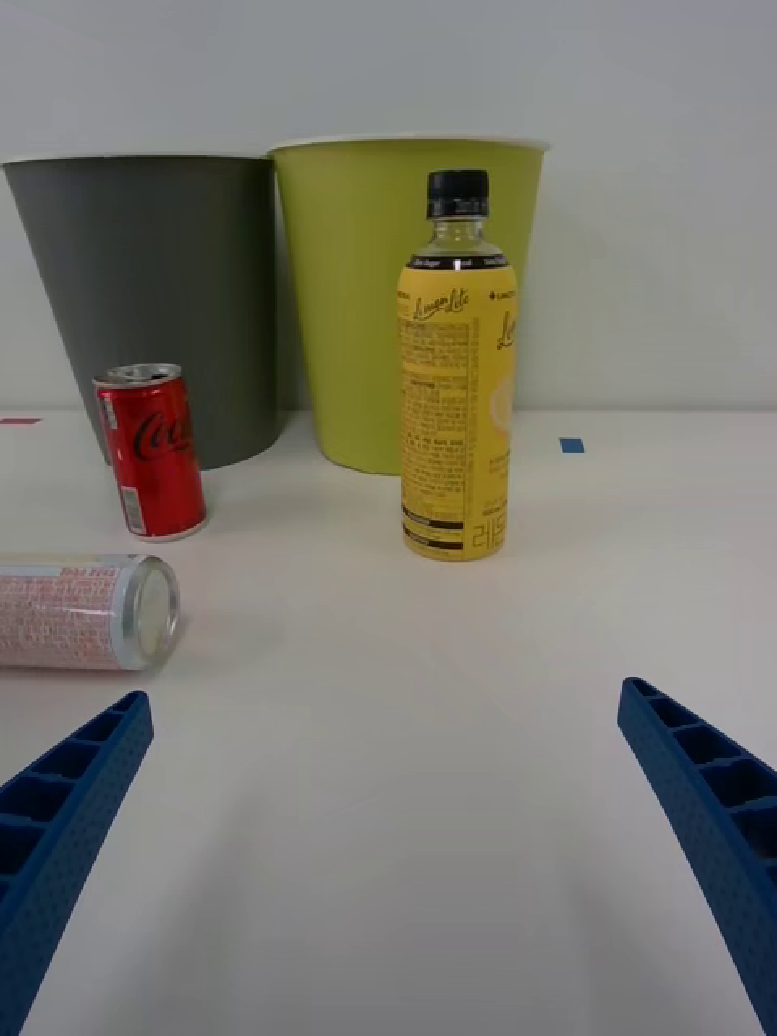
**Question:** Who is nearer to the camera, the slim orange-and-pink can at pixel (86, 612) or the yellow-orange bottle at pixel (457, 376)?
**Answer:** the slim orange-and-pink can

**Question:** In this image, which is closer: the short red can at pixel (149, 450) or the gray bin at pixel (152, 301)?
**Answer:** the short red can

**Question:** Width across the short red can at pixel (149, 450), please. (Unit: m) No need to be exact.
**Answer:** around 0.05 m

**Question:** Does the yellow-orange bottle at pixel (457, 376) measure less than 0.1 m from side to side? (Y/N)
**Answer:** Y

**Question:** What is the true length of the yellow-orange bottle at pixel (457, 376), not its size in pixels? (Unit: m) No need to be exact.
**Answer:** around 0.19 m

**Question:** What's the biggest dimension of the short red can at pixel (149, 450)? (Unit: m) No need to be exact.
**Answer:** around 0.11 m

